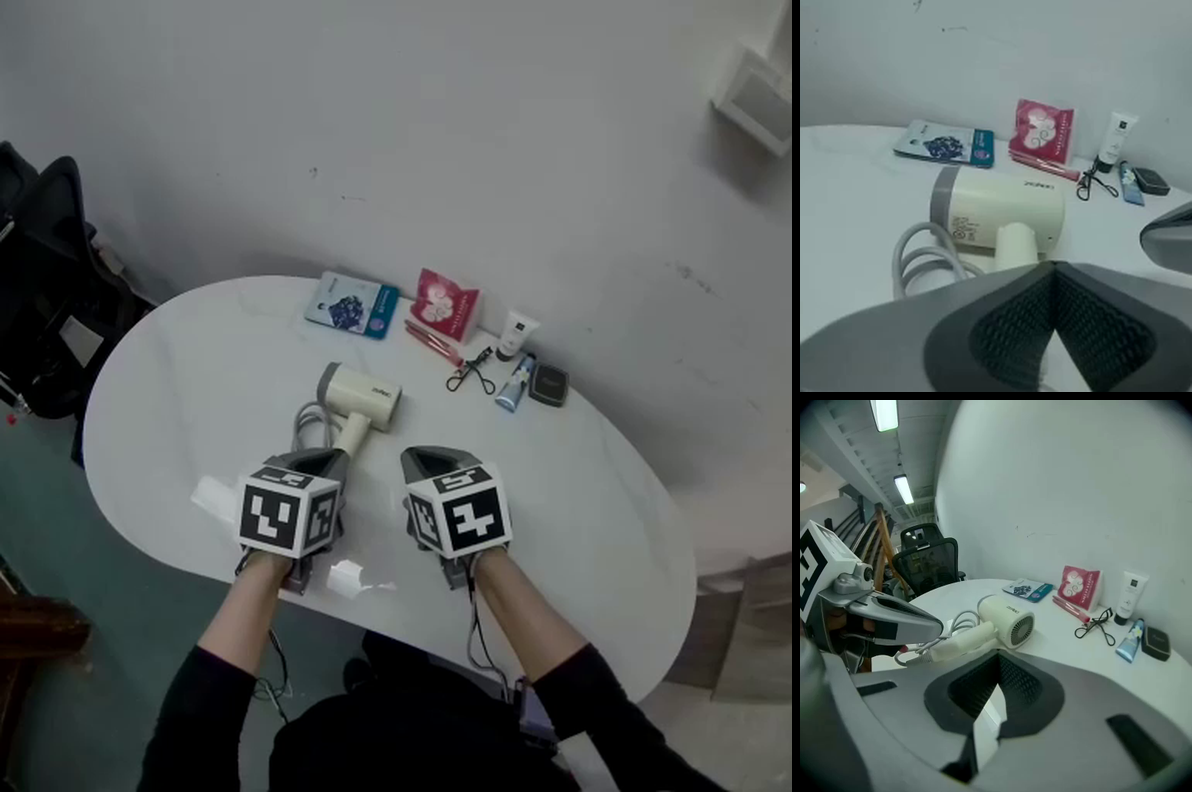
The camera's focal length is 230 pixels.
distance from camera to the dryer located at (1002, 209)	0.193 metres
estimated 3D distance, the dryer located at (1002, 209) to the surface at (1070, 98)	0.274 metres
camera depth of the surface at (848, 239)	0.217 metres
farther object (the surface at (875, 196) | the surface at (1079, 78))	the surface at (1079, 78)
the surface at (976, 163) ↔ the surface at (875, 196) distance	0.142 metres
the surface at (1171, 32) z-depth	0.253 metres
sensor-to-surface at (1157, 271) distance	0.230 metres
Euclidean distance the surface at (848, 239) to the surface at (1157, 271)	0.330 metres
